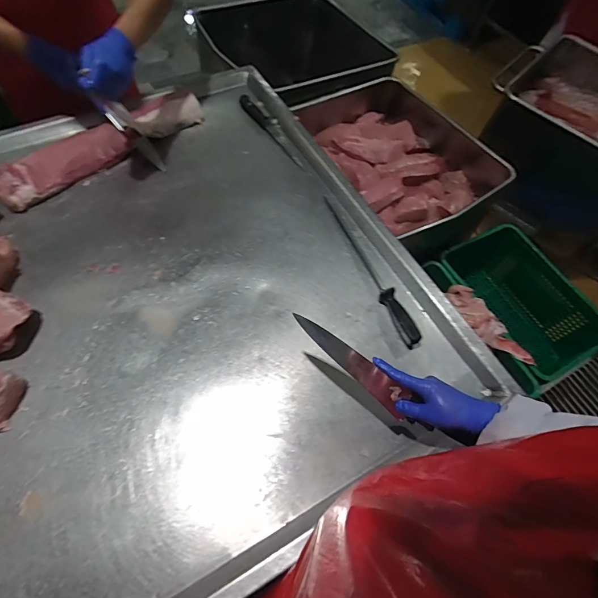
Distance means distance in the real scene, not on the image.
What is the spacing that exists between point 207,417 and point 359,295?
39.8 cm

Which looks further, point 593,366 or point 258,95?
point 593,366

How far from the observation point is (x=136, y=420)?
2.127ft

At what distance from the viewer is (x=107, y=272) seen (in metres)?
0.792

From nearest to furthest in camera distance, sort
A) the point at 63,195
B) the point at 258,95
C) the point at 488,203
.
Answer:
the point at 63,195 < the point at 258,95 < the point at 488,203

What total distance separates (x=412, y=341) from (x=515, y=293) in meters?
1.187

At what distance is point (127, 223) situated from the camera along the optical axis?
2.786 ft

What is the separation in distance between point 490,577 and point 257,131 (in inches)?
41.86

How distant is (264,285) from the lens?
0.796 meters

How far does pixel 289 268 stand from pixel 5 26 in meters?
0.822

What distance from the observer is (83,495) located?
587mm

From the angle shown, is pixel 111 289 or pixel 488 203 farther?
pixel 488 203

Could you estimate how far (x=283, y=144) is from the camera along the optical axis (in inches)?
39.79

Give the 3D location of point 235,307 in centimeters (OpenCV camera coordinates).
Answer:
(-13.3, 1.7, 76.6)

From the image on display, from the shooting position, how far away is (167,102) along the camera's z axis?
3.286 ft

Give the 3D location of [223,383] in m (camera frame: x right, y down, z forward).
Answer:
(-0.142, 0.159, 0.685)

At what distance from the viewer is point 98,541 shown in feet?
1.834

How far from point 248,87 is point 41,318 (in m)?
0.831

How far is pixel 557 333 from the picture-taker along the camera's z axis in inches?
58.08

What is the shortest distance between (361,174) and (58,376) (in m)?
1.132

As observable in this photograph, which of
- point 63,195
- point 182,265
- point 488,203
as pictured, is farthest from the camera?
point 488,203

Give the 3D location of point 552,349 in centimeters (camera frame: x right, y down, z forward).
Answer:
(102.1, 20.3, 149.0)

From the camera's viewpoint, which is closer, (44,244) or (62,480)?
(62,480)
